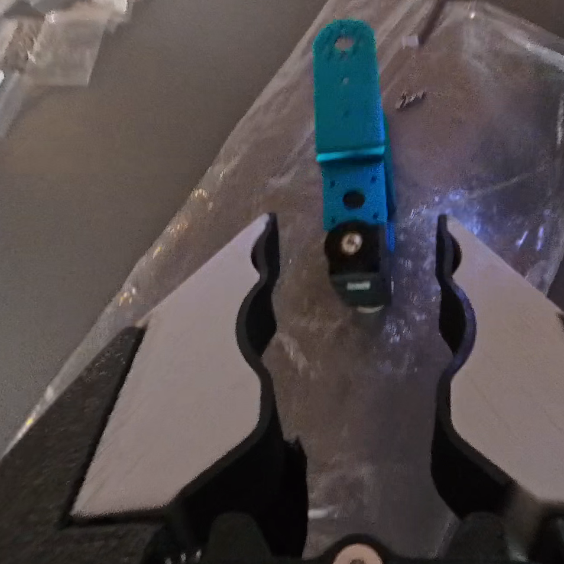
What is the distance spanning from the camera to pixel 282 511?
0.608ft

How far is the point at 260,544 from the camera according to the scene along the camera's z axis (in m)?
0.060

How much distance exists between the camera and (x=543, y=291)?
183 millimetres

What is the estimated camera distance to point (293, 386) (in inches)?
7.96

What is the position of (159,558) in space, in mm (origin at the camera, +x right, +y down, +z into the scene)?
(-14, 34, 63)

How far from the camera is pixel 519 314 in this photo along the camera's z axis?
8.7cm

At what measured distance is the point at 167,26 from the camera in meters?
0.302

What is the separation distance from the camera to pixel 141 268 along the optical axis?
24.5cm

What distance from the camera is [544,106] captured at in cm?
21.1

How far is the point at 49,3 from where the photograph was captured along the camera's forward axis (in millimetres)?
333
